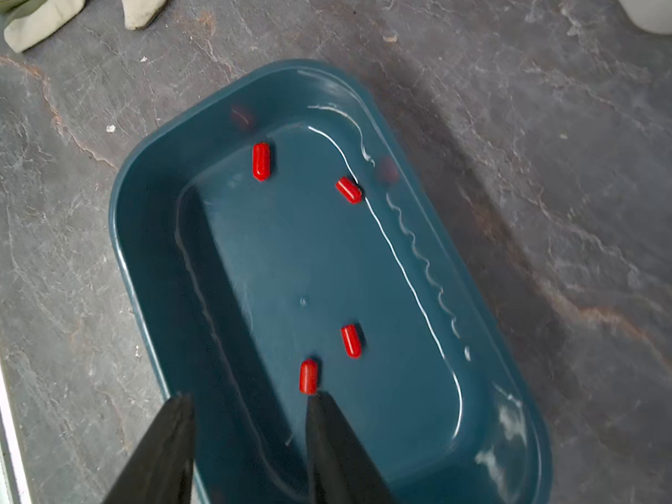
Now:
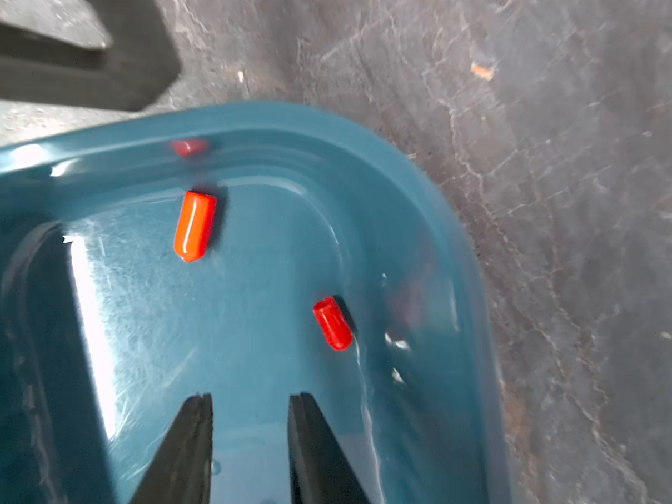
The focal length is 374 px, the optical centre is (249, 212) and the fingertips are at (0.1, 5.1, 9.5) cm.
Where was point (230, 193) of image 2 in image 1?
[275, 140]
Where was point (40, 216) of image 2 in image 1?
[183, 183]
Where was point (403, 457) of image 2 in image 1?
[414, 258]
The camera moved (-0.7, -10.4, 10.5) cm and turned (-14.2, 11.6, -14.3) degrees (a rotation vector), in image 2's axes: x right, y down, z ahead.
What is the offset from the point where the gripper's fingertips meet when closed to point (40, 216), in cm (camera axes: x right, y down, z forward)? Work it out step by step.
In image 1: (183, 183)
Lens distortion: small
With the camera's turn undone = (183, 183) rotated by (14.2, -11.6, 14.3) degrees = (118, 54)
Disparity in y = 54 - 216 = -162 px
Pixels from centre = 54 - 212 = -158 px
Depth = (focal length · move down - pixels from centre · move ahead) / disparity = (374 · (-10.4) - (-158) · 10.5) / (-162) = (-3889.6 - (-1659)) / (-162) = -2230.6 / (-162) = 13.8 cm
Right of the camera = (x - centre x) · depth / focal length = (40 - 249) · 13.8 / 374 = -7.7 cm
Down from the camera = (y - centre y) · depth / focal length = (216 - 212) · 13.8 / 374 = 0.1 cm
From the fingertips = (right, down, depth) - fingertips = (-7.7, 0.1, 13.8) - (0.1, 5.1, 9.5) = (-7.8, -5.0, 4.3) cm
Between the fingers? no
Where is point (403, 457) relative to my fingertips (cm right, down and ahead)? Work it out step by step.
In image 1: (414, 258)
Lens distortion: small
With the camera's turn undone = (414, 258) rotated by (14.2, -11.6, 14.3) degrees = (325, 193)
Disparity in y = 193 - 457 = -264 px
Pixels from centre = 193 - 212 = -19 px
Depth = (focal length · move down - pixels from centre · move ahead) / disparity = (374 · (-10.4) - (-19) · 10.5) / (-264) = (-3889.6 - (-199.5)) / (-264) = -3690.1 / (-264) = 14.0 cm
Right of the camera ≈ 5.8 cm
Down from the camera ≈ 8.6 cm
From the fingertips = (right, down, depth) - fingertips = (5.8, 8.6, 14.0) - (0.1, 5.1, 9.5) = (5.7, 3.5, 4.5) cm
Between the fingers? no
